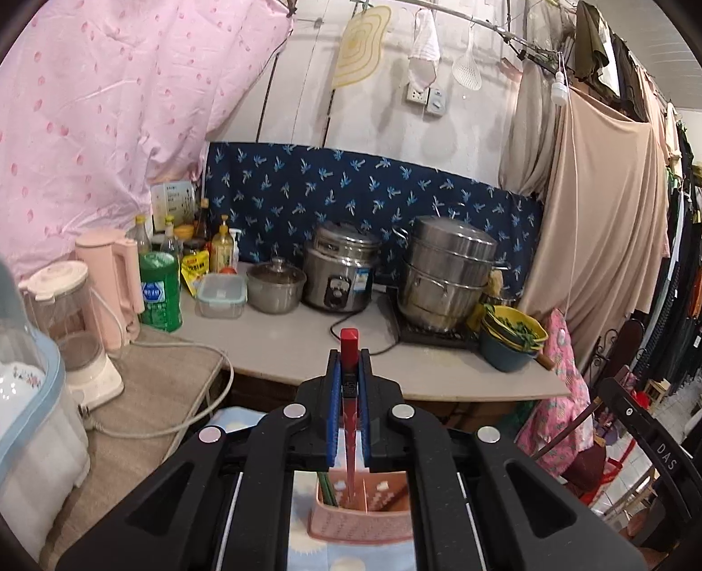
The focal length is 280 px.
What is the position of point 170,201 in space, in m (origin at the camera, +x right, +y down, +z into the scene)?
(-0.630, -0.292, 0.785)

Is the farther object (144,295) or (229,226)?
(229,226)

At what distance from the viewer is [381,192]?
999mm

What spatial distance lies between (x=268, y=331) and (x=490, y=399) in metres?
0.636

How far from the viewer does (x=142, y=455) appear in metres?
0.269

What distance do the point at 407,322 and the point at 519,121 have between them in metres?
1.033

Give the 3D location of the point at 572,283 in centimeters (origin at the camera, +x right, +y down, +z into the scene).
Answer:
(100.2, -0.9, 96.0)

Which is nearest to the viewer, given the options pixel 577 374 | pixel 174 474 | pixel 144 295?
pixel 174 474

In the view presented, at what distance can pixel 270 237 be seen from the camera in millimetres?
1107

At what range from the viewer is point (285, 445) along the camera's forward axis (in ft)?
0.197

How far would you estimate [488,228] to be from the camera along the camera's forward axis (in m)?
1.058

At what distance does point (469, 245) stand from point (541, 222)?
621mm

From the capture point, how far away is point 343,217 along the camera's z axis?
1039mm

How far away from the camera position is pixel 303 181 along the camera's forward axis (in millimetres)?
986

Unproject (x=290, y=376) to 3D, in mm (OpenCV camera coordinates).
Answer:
(-135, 203, 584)

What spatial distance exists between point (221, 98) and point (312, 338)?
36.09 inches

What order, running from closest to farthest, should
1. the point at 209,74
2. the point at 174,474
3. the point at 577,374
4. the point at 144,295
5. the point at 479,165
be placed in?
the point at 174,474
the point at 144,295
the point at 209,74
the point at 577,374
the point at 479,165

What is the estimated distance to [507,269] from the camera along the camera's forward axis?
98.6cm

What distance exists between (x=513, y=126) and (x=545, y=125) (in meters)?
0.162

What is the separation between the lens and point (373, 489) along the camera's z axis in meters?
0.306

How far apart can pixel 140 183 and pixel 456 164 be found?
3.970 ft

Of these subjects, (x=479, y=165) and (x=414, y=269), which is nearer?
(x=414, y=269)

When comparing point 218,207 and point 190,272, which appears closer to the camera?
point 190,272
